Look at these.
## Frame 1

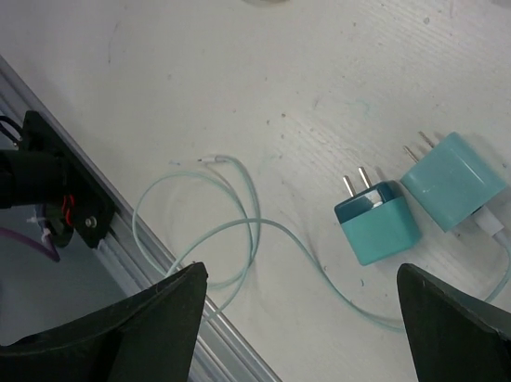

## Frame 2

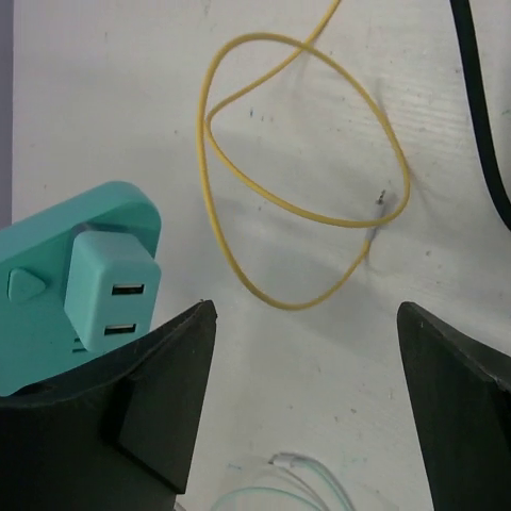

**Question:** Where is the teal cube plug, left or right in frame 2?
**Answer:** left

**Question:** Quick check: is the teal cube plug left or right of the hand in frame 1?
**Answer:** right

